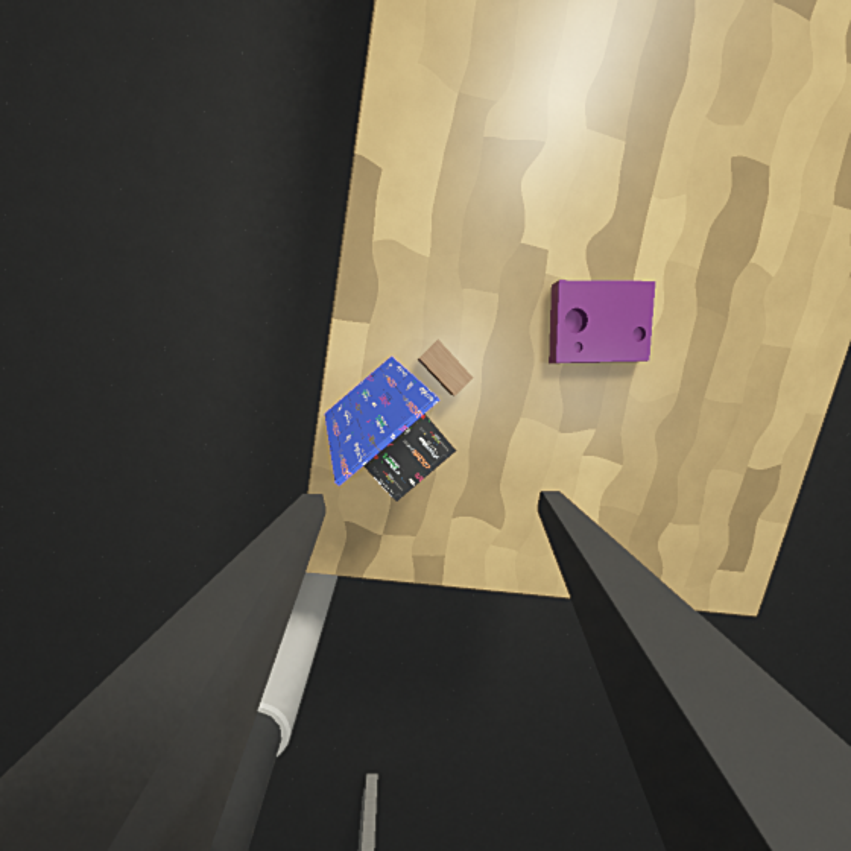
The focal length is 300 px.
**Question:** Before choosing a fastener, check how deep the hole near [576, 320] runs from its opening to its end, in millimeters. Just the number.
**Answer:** 10

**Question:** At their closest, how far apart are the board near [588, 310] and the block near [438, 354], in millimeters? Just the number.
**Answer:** 97

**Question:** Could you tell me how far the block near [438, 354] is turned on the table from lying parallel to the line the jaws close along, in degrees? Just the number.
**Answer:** 47

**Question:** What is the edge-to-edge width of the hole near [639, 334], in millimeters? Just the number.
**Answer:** 16

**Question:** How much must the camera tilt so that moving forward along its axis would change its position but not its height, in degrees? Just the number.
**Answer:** 80

